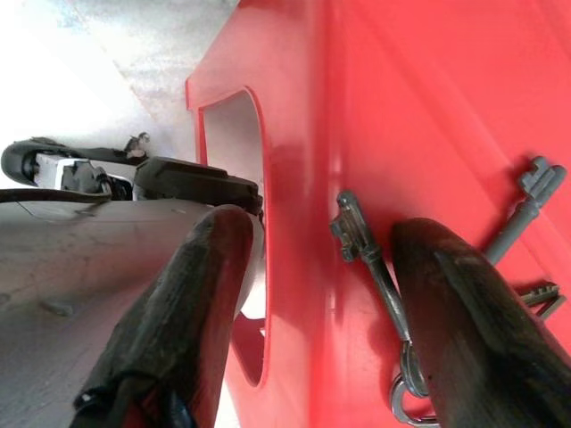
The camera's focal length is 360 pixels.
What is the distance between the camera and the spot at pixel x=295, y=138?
0.11 meters

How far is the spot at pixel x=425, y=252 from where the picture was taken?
0.08 meters

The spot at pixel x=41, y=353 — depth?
0.11 meters

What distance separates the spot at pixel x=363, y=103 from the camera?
0.10 meters

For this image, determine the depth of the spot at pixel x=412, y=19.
0.11 meters

